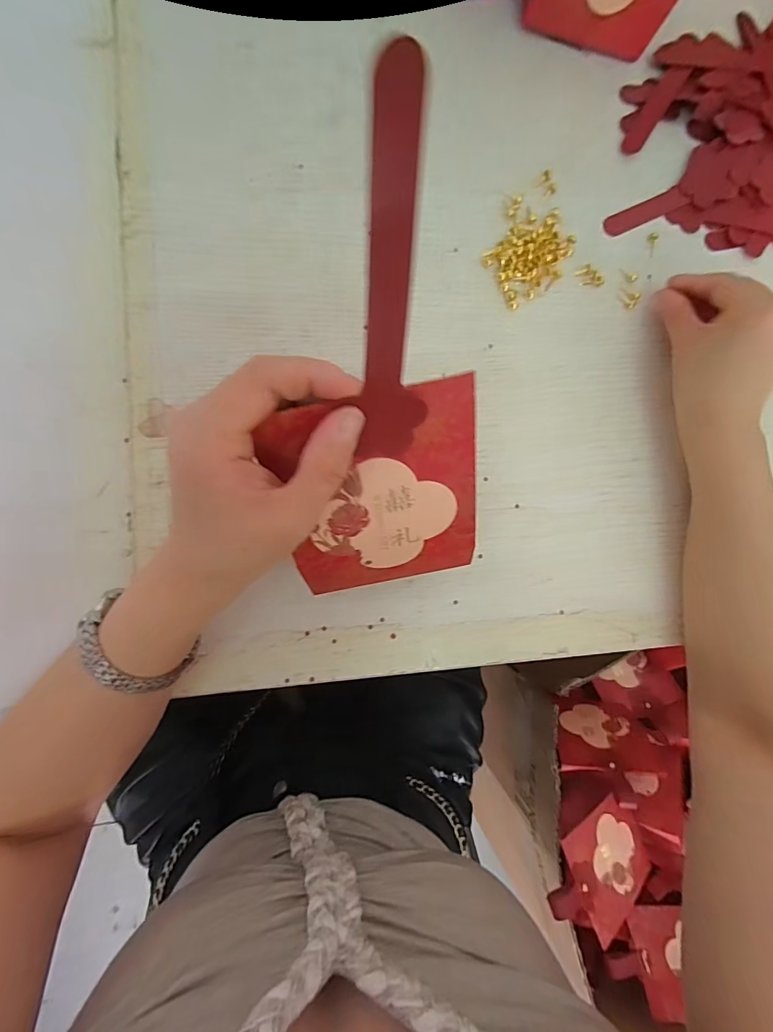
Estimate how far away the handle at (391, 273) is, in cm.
15.7
